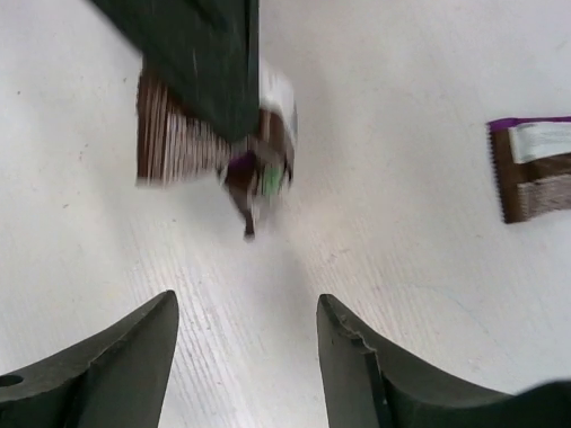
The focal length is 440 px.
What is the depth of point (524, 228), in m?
0.263
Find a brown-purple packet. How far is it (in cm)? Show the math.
Location: (554, 163)
Edge pixels: (557, 118), (560, 209)
Apparent size = √((560 − 557)² + (209 − 118)²) = 91 px
Actual size ≈ 5.3 cm
Distance from the camera = focal length × actual size / apparent size = 440 × 5.3 / 91 = 25.6 cm
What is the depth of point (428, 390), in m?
0.072
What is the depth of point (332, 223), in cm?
27.2
